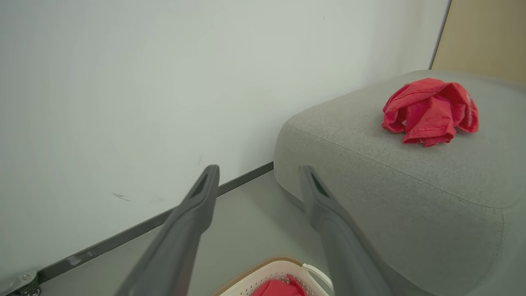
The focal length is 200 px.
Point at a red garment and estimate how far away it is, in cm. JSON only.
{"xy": [432, 103], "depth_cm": 37.3}
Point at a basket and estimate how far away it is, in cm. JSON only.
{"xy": [276, 267], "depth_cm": 45.0}
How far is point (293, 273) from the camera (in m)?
0.447
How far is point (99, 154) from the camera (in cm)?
54.8
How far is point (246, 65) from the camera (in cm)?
68.8
